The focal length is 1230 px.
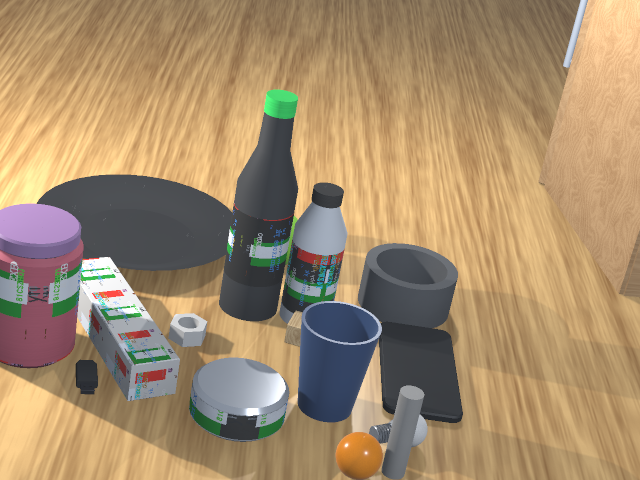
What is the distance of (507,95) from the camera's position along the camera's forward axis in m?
1.973

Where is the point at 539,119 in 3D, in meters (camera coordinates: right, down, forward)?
(0.338, -0.186, 1.898)

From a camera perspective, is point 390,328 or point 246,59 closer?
point 390,328

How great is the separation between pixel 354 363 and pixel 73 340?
0.260 meters

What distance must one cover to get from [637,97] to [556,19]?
105.2cm

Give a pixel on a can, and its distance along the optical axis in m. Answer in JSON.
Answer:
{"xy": [238, 399], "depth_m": 1.050}

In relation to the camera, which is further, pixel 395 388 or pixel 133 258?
pixel 133 258

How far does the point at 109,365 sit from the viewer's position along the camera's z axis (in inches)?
43.86

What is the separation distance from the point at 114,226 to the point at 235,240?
0.208 m

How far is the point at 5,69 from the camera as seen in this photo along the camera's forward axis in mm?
1714

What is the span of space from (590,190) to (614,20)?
0.208 meters

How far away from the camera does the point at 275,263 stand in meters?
1.210

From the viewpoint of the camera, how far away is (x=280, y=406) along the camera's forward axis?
1.058 m

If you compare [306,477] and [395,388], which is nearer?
[306,477]

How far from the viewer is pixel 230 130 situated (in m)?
1.656

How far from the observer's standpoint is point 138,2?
207.7 cm

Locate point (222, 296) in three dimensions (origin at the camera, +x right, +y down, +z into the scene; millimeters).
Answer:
(-98, 57, 1240)

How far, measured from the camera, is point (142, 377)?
42.30 inches

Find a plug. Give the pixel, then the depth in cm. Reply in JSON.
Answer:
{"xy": [86, 376], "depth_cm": 108.8}
